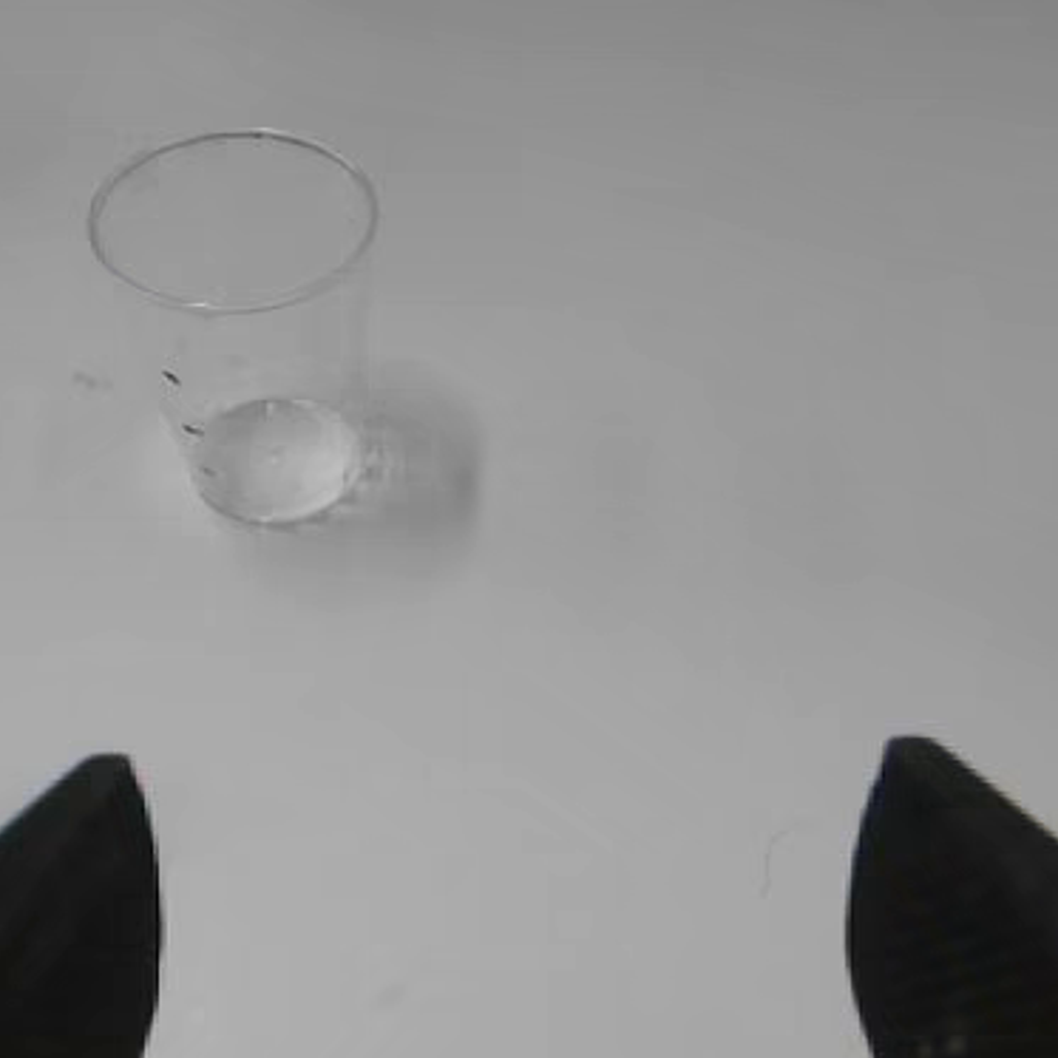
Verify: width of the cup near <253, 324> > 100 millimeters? nope
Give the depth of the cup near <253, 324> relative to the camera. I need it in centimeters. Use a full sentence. In camera coordinates, the cup near <253, 324> has a depth of 33.2 centimeters.
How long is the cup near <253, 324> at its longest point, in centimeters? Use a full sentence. Lengthwise, the cup near <253, 324> comes in at around 10.5 centimeters.
